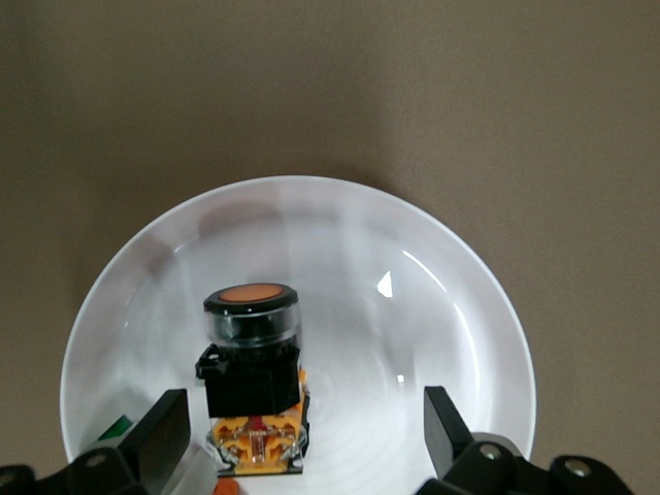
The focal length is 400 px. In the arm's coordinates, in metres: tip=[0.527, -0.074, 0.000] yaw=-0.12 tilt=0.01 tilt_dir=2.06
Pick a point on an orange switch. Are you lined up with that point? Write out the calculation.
Orange switch: pixel (251, 387)
Going straight down, the gripper lands at: (306, 394)
Offset right in the image: about -0.018 m
Offset up in the image: about 0.014 m
Image right, in the arm's axes = (cos(yaw), sin(yaw)) = (cos(-0.12), sin(-0.12)) = (0.993, -0.120)
Image up, in the arm's axes = (-sin(yaw), cos(yaw)) = (0.120, 0.993)
Move = offset right * image right + offset up * image up = -0.018 * (0.993, -0.120) + 0.014 * (0.120, 0.993) = (-0.016, 0.016) m
Goal = tip + move = (0.527, -0.074) + (-0.016, 0.016) = (0.511, -0.058) m
Distance to move = sqrt((-0.016)^2 + 0.016^2) = 0.023 m
Lined up (within 0.02 m)? 0.023 >= 0.02, so no
